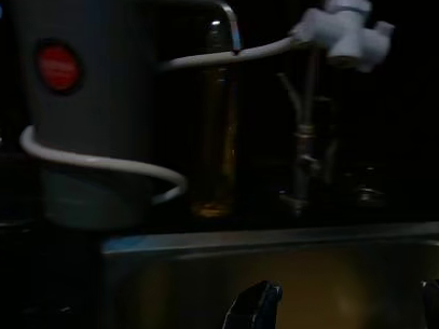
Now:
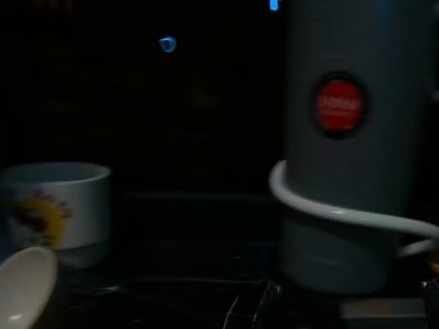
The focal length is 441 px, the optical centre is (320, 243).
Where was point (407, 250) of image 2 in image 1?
[164, 197]
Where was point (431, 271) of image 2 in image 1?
[191, 213]
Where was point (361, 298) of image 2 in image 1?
[117, 233]
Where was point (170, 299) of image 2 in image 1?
out of view
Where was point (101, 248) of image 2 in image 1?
out of view
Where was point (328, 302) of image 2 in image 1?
[82, 236]
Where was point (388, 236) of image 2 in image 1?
[129, 179]
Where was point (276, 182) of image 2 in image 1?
[25, 136]
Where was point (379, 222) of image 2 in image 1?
[110, 165]
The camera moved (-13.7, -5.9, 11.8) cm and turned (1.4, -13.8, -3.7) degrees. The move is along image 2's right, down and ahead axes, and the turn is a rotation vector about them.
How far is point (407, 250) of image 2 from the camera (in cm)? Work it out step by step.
Same point in image 1: (164, 197)
Lens distortion: small
Corrected for the turn = (164, 197) rotated by (-1.4, 13.8, 3.7) degrees = (279, 204)
Disparity in x = 279 - 407 = -128 px
Pixels from centre = 279 - 320 = -41 px
Depth = (focal length · move right - pixels from centre · move ahead) / disparity = (441 · (-13.7) - (-41) · 11.8) / (-128) = (-6041.7 - (-483.8)) / (-128) = -5557.9 / (-128) = 43.4 cm
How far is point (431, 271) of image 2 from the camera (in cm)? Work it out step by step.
Same point in image 1: (191, 213)
Lens distortion: small
Corrected for the turn = (191, 213) rotated by (-1.4, 13.8, 3.7) degrees = (302, 220)
Disparity in x = 302 - 431 = -129 px
Pixels from centre = 302 - 320 = -18 px
Depth = (focal length · move right - pixels from centre · move ahead) / disparity = (441 · (-13.7) - (-18) · 11.8) / (-129) = (-6041.7 - (-212.4)) / (-129) = -5829.3 / (-129) = 45.2 cm
